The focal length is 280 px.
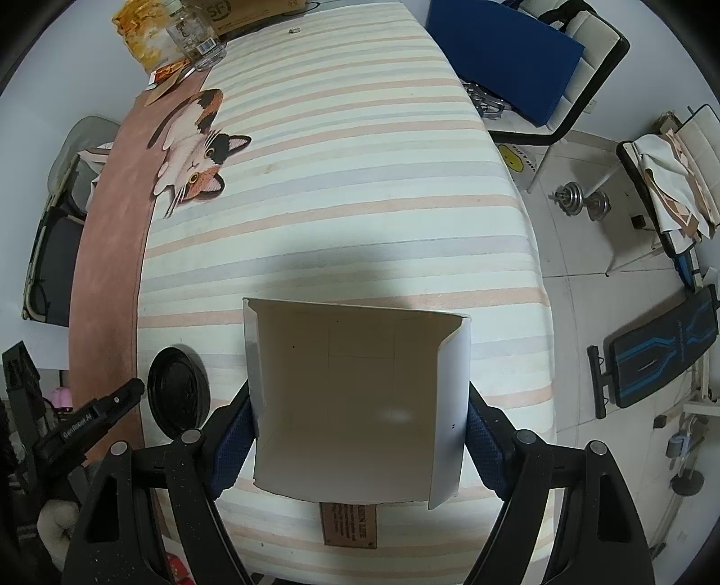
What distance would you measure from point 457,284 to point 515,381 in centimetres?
9.2

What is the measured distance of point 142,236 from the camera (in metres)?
0.275

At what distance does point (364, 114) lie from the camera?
249mm

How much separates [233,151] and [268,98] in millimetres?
98

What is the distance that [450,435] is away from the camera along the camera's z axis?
0.087m

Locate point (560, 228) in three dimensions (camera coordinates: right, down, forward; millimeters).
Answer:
(838, -319, 895)

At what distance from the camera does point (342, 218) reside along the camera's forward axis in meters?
0.231

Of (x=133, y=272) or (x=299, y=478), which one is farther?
(x=133, y=272)

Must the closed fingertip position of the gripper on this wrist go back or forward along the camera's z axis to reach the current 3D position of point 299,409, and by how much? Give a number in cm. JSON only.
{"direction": "back", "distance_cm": 3.2}

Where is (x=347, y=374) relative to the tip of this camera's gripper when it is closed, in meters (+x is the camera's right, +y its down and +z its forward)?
(-0.005, -0.012, -0.032)

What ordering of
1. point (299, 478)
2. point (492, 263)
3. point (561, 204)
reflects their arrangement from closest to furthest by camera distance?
1. point (299, 478)
2. point (492, 263)
3. point (561, 204)

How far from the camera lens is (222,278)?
0.240 metres

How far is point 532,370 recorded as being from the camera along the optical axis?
18.6cm

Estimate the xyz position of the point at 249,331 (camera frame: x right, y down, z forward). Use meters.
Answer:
(-0.038, 0.009, 0.092)

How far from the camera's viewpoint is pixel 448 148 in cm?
22.8

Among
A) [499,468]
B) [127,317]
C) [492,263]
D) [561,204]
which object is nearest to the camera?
[499,468]

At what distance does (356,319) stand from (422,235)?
14.4cm

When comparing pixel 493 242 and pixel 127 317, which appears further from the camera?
pixel 127 317

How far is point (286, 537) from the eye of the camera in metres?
0.189

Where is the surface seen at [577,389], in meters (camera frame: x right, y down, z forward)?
(0.849, 0.329, 0.789)

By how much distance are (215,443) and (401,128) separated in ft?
0.961

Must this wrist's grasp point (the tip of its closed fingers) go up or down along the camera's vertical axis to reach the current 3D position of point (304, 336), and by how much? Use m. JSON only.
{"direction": "up", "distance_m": 0.025}

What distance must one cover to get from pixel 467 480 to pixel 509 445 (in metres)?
0.155

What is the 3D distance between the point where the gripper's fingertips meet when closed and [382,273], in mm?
109

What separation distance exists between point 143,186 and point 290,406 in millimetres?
419

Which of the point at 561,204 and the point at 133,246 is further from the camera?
the point at 561,204

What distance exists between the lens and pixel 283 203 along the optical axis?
243 mm
